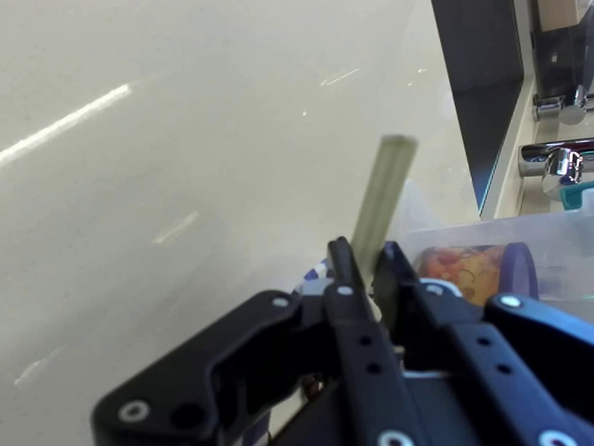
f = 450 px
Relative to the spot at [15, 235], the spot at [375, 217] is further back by 0.033 meters.
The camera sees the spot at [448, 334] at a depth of 0.101 meters.
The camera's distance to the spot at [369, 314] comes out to 0.115 meters.
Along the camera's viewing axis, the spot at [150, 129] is 0.163 meters out.
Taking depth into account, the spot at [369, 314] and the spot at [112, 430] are 0.064 meters apart.
